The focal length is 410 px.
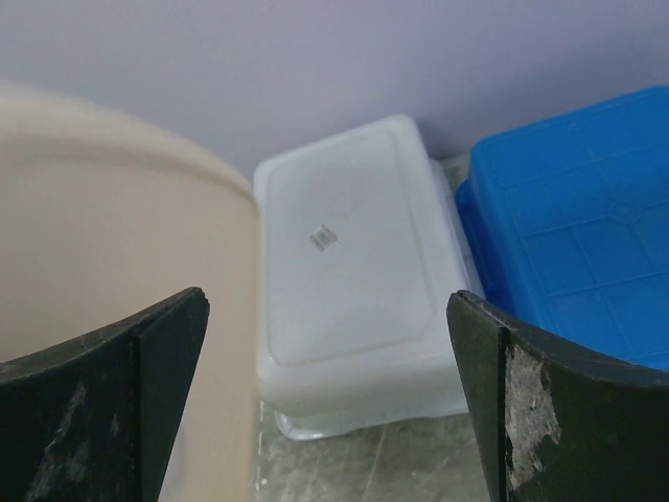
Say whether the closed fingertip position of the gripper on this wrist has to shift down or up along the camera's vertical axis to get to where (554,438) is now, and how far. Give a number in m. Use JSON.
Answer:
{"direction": "down", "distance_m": 0.021}

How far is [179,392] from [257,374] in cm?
36.2

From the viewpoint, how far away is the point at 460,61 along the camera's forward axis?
55.6cm

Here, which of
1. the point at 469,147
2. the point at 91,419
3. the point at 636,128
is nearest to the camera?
the point at 91,419

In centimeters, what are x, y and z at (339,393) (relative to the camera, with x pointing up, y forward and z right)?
(-15.8, 44.7, -0.3)

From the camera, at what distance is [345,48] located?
0.536m

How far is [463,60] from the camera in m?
0.554

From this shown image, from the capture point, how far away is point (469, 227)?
590 millimetres

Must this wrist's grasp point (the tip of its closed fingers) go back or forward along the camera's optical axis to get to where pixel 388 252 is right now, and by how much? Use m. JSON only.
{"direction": "forward", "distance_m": 0.339}

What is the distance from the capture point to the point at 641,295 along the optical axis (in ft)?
1.278

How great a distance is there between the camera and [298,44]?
0.530 metres

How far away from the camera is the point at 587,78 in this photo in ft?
1.912

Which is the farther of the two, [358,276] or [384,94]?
[384,94]

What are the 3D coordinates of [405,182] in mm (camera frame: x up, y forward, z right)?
(85, 533, 81)

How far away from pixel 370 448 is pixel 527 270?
0.295 metres

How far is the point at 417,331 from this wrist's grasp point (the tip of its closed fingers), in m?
0.299

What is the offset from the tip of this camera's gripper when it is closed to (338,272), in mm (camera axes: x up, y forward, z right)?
(-13, 349, -2)

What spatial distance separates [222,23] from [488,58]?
35.1 cm

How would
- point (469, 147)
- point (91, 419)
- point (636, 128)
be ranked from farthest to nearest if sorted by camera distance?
1. point (469, 147)
2. point (636, 128)
3. point (91, 419)

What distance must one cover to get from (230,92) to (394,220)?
30.3 cm

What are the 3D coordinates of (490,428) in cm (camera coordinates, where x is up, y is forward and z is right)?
(-5.0, 11.2, 4.1)

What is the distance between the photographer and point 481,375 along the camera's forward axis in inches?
4.70

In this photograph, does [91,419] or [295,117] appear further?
[295,117]

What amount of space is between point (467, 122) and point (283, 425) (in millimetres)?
530

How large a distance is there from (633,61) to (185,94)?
2.068 feet

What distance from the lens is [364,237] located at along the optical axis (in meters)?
0.511
